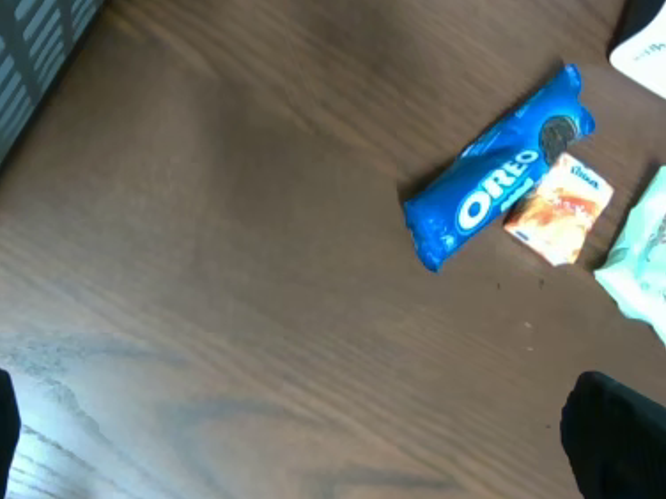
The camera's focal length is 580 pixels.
the blue packet at [502, 165] width across	5.4 cm
